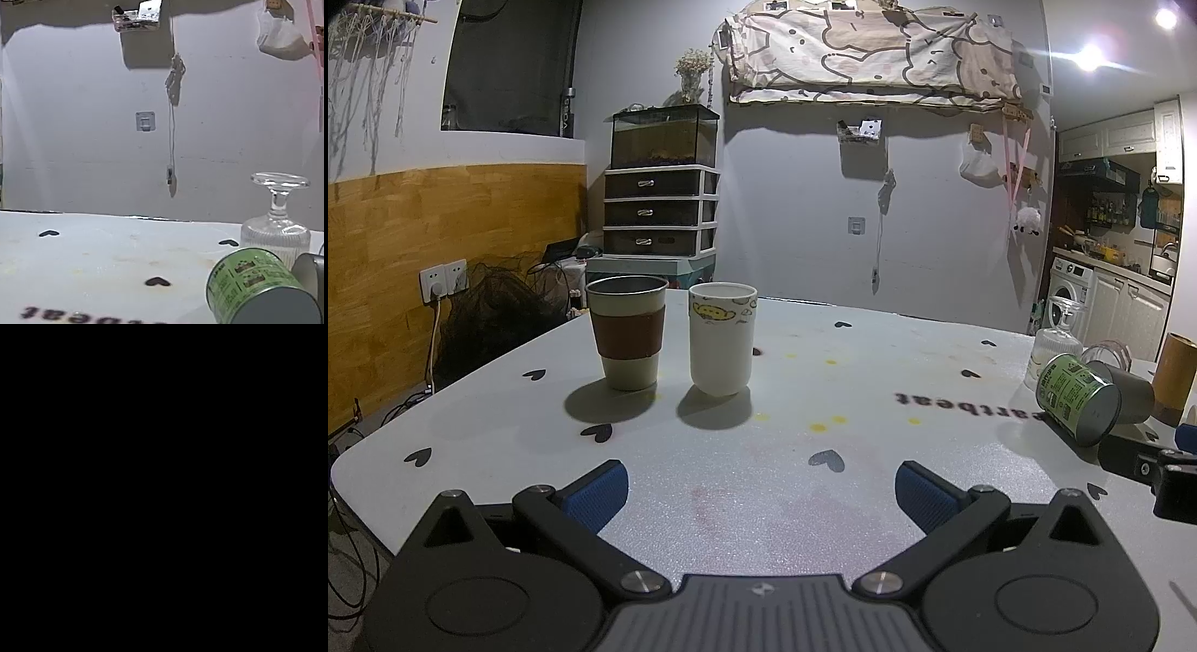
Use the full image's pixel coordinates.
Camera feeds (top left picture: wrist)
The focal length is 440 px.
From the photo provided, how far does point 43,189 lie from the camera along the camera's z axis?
1.324 metres

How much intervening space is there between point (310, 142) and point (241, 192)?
0.241 metres

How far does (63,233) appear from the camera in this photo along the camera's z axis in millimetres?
596

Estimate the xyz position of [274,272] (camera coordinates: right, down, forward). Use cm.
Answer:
(7.9, 7.4, 29.6)

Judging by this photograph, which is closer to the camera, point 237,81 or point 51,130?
point 237,81

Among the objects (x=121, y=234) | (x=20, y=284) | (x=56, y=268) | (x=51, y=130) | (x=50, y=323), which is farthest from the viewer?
(x=51, y=130)

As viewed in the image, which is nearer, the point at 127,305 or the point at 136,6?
the point at 127,305

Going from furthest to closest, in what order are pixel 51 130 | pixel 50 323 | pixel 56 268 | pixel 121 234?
pixel 51 130, pixel 121 234, pixel 56 268, pixel 50 323

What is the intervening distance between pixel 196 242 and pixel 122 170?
730 millimetres

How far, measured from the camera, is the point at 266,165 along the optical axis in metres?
1.215

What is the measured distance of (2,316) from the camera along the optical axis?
35.0 cm

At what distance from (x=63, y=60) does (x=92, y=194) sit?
1.347ft

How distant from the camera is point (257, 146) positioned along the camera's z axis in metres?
1.213

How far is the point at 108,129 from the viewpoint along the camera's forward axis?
127.3cm

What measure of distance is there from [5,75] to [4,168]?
29.6 cm

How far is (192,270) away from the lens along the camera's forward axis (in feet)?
1.566

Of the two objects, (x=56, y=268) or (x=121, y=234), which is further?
(x=121, y=234)

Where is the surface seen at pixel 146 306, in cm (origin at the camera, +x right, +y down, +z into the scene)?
(-1.2, 13.0, 38.6)

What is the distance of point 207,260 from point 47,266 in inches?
7.35

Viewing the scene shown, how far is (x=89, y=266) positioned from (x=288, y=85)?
883 millimetres

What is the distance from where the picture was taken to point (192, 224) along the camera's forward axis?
2.166 feet

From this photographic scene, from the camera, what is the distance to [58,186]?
4.317 feet

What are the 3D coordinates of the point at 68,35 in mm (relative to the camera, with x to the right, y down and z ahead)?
(-258, -377, 1250)
